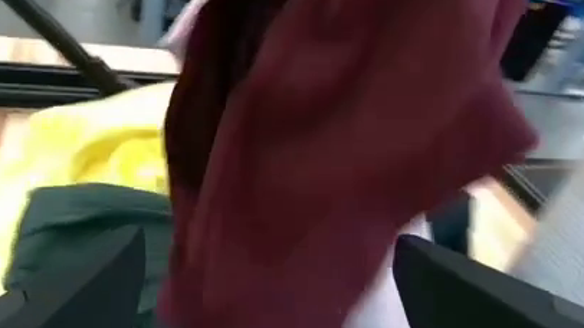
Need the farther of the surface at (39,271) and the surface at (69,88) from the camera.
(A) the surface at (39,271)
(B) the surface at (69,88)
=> (B) the surface at (69,88)
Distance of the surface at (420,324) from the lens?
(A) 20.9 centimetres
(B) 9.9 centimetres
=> (B) 9.9 centimetres
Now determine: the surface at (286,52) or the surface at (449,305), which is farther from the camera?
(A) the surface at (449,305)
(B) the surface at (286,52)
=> (B) the surface at (286,52)
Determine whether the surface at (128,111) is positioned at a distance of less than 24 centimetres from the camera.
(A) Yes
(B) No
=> (B) No
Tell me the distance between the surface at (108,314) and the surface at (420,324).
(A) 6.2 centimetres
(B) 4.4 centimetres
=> (A) 6.2 centimetres
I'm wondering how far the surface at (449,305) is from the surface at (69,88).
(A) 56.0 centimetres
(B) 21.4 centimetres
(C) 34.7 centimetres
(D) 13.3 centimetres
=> (A) 56.0 centimetres
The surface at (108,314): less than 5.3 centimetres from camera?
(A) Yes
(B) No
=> (B) No
